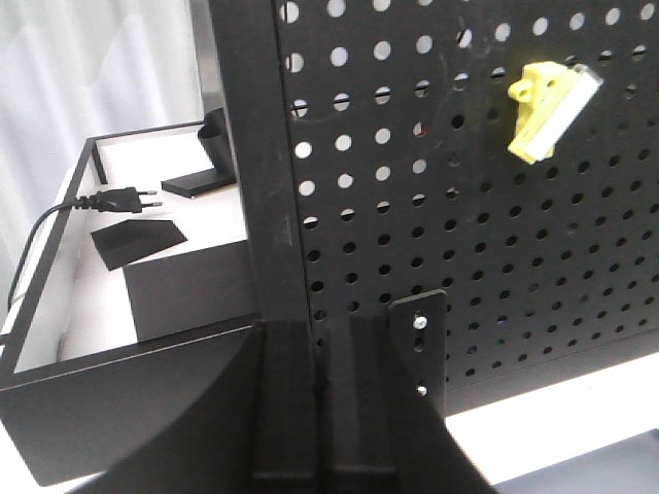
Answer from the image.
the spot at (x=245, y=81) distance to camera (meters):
0.177
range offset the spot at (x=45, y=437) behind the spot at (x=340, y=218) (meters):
0.044
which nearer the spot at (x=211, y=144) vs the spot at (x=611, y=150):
spot at (x=611, y=150)
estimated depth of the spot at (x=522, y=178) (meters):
0.232
